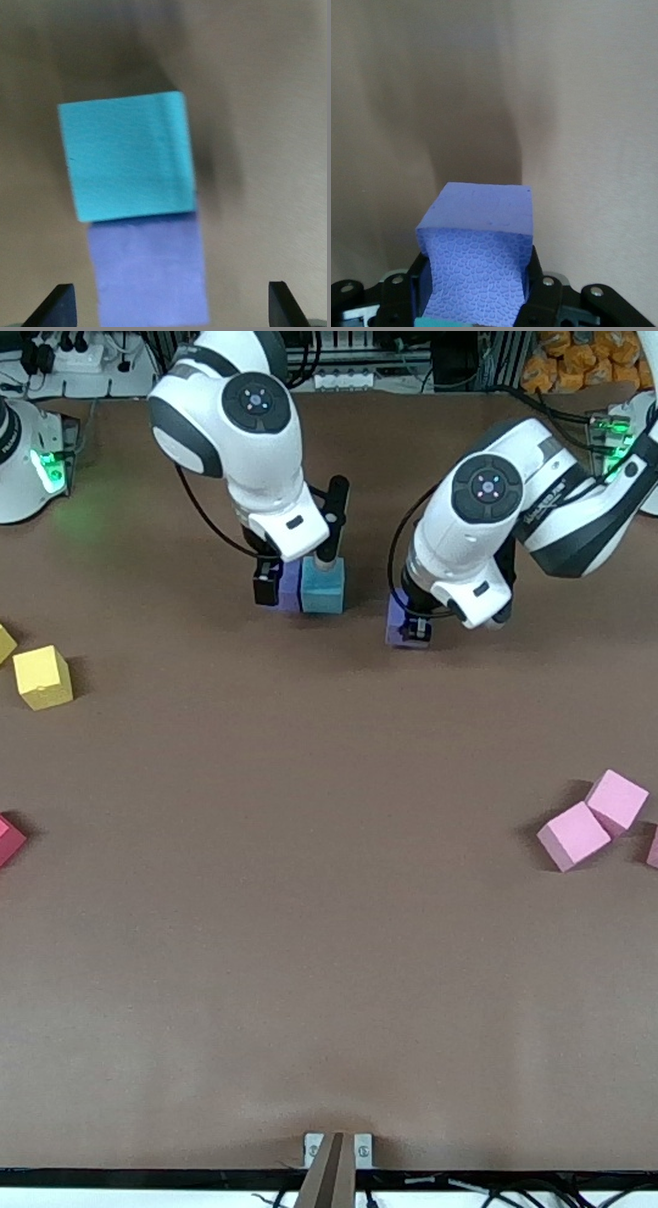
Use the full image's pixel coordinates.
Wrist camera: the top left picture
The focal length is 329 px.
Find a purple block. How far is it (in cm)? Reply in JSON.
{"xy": [147, 272], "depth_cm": 17.3}
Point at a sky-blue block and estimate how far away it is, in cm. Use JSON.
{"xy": [129, 156], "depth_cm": 16.3}
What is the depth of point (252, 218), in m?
0.226
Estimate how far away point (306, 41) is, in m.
0.205
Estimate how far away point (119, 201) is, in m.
0.166
